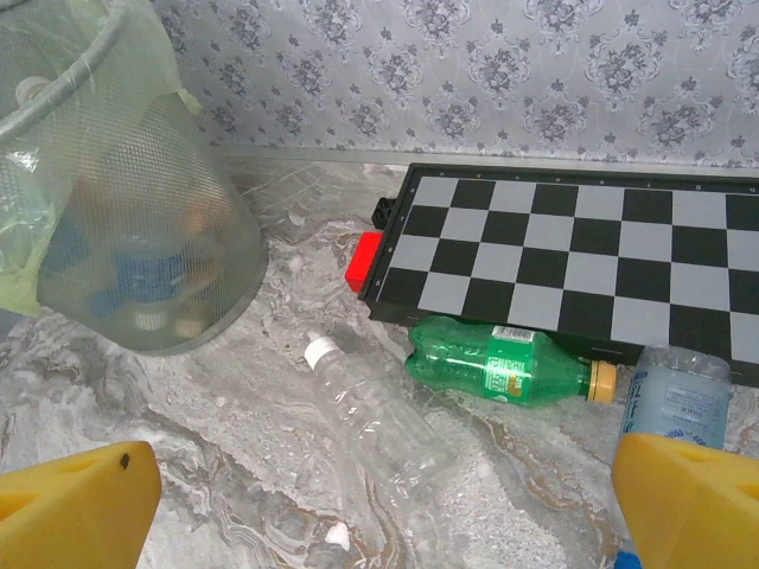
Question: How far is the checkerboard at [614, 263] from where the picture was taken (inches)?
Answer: Roughly 15.4 in.

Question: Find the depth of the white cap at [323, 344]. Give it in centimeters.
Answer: About 41.7 cm from the camera.

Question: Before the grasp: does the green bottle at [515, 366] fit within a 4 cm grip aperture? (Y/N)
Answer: N

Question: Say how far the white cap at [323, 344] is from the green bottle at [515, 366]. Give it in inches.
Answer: Approximately 6.6 in.

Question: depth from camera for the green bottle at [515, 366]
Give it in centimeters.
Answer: Close to 34.6 cm.

